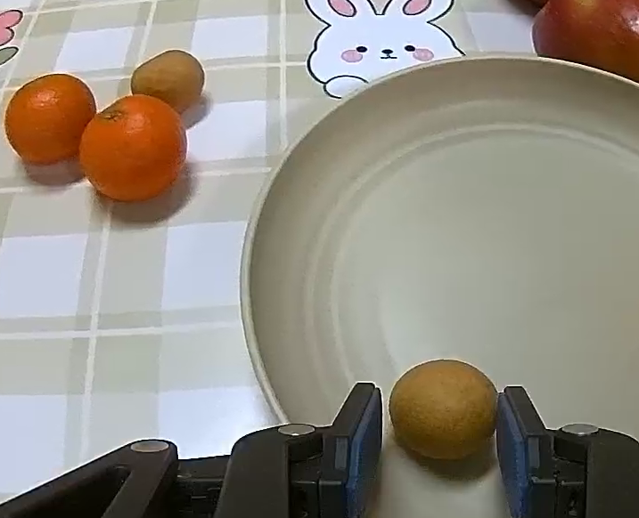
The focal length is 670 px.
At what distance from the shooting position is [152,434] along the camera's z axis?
0.627 ft

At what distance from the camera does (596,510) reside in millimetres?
76

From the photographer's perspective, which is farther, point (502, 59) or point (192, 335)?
point (502, 59)

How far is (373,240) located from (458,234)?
0.029 m

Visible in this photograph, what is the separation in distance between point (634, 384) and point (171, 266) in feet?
0.516

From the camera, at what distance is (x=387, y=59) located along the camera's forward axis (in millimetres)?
287

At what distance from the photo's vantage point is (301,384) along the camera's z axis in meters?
0.180

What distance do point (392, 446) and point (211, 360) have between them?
0.063 meters

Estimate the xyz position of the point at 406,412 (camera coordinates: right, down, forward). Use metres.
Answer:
(0.020, 0.037, 0.156)

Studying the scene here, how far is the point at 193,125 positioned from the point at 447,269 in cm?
11.9

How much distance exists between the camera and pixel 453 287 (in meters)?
0.212

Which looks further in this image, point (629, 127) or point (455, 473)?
point (629, 127)

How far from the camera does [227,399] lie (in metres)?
0.198

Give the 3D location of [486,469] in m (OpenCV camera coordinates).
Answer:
(0.045, 0.059, 0.177)

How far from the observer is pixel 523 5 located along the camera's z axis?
31.6cm

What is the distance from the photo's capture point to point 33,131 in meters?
0.231

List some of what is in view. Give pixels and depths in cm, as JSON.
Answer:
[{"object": "plate", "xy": [450, 139], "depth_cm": 24.6}, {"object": "longan", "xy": [442, 408], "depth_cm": 15.2}]

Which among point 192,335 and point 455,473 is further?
point 192,335
